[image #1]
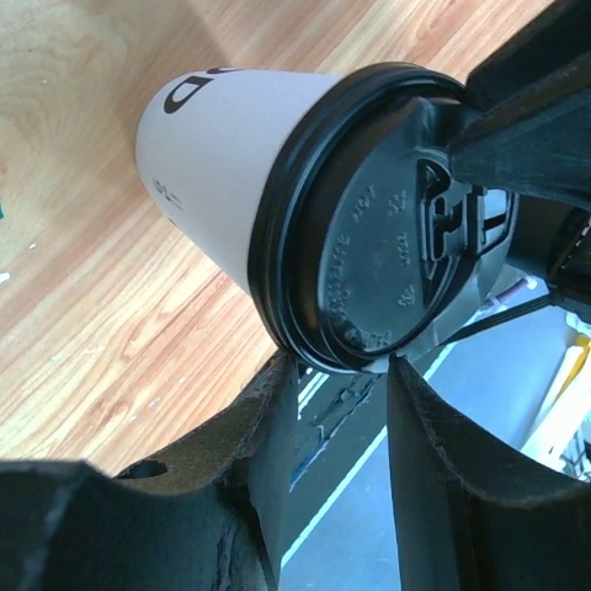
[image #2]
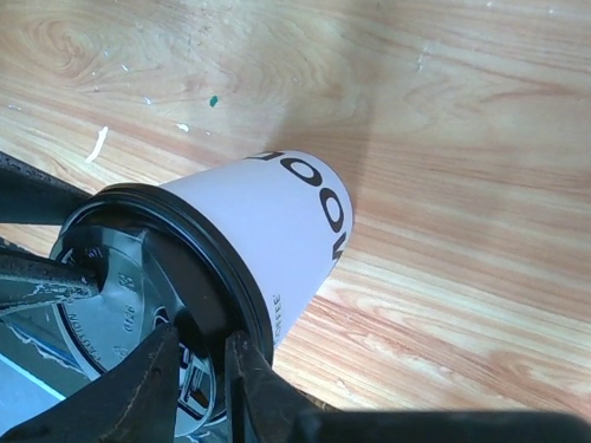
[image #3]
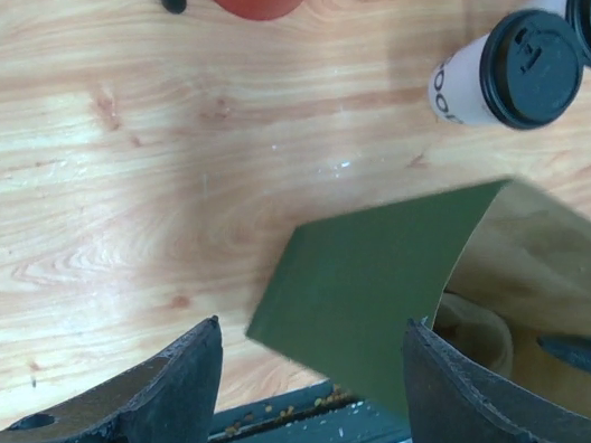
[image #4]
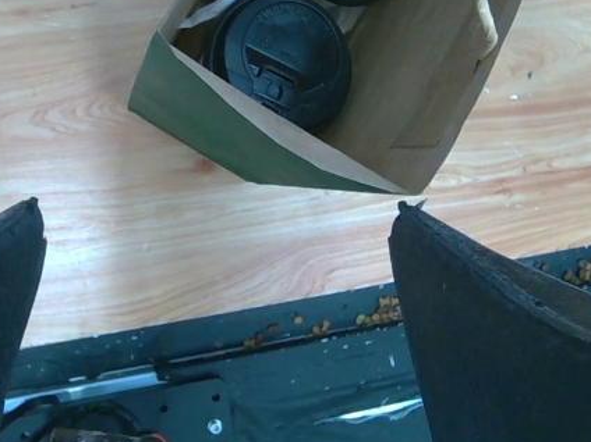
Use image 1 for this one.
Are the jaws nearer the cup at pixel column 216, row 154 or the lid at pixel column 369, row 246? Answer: the lid
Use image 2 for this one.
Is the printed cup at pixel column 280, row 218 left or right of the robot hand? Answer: right
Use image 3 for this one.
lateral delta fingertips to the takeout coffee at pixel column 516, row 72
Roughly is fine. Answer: right: 15 centimetres
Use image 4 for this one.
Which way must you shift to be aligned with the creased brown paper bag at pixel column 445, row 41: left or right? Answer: right
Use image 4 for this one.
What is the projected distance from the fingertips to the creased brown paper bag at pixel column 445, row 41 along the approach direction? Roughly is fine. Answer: 13 centimetres
